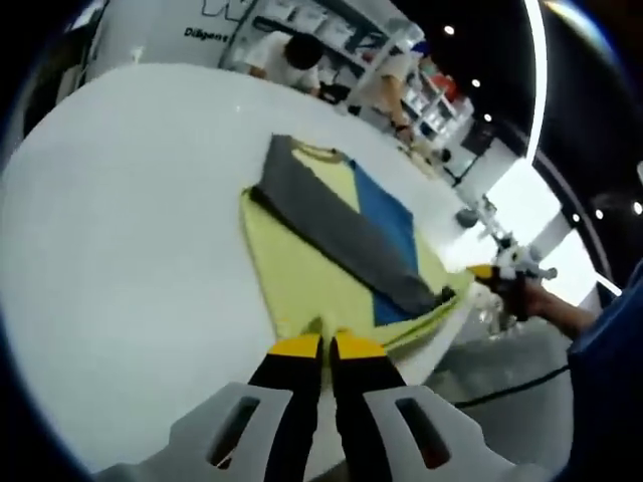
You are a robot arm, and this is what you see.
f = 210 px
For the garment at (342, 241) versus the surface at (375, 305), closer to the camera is the surface at (375, 305).
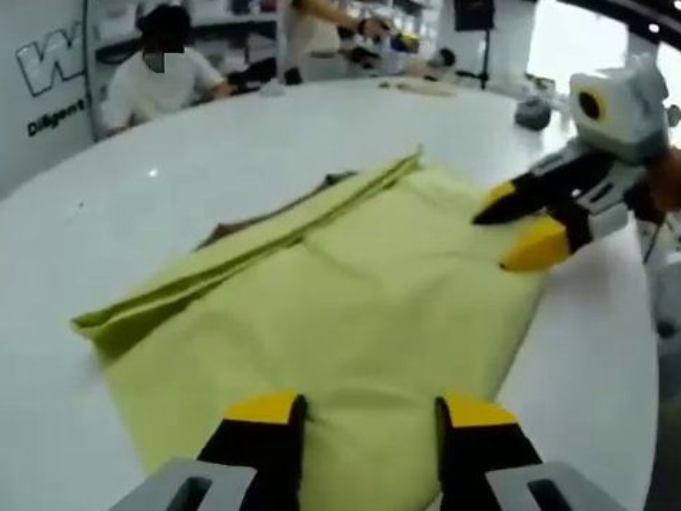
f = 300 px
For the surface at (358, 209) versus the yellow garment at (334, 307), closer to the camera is the yellow garment at (334, 307).
